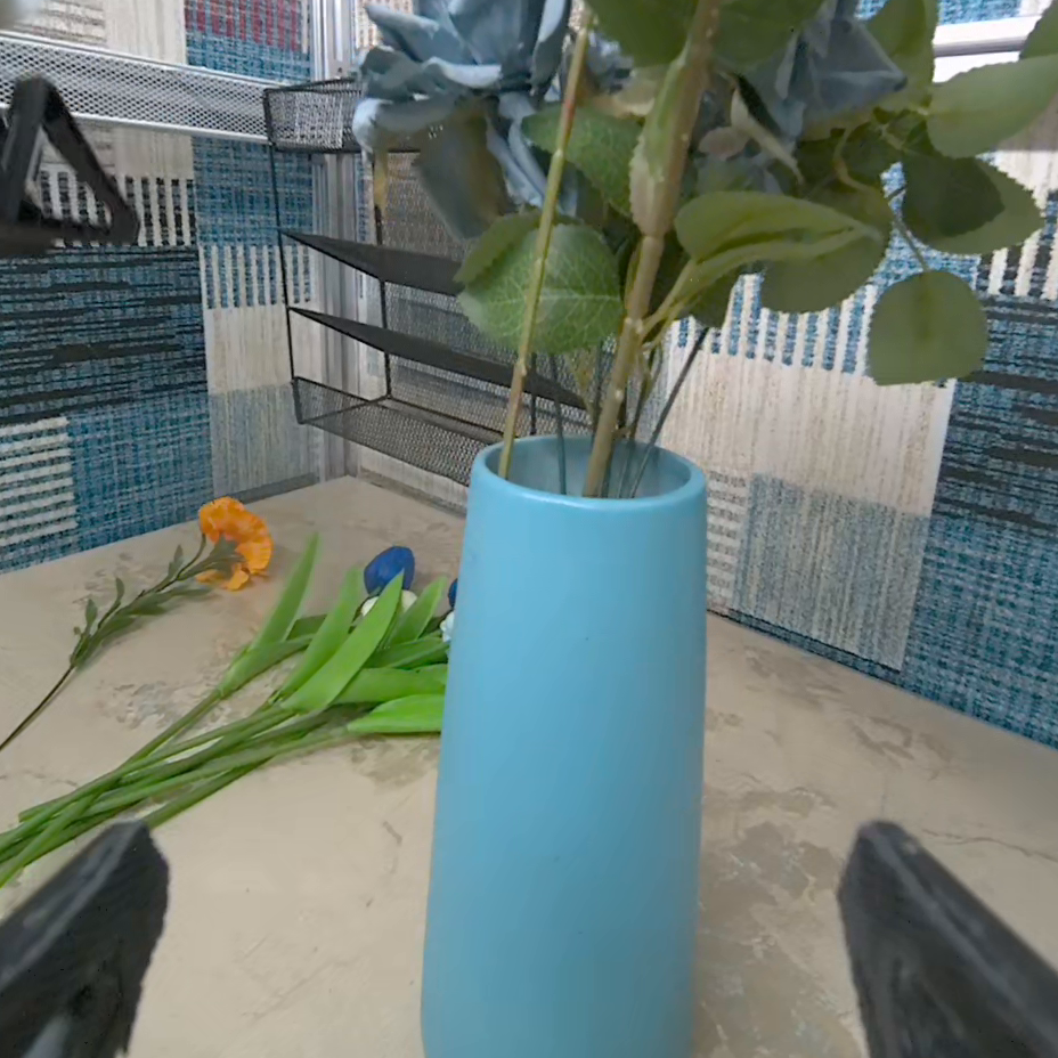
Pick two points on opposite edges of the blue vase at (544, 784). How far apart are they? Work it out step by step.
True size ≈ 8.1 cm
Endpoints: (438, 780), (700, 790)
Size in pixels = √((700 - 438)² + (790 - 780)²) = 262 px
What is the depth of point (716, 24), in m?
0.141
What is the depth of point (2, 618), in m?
0.572
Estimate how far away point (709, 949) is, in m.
0.334
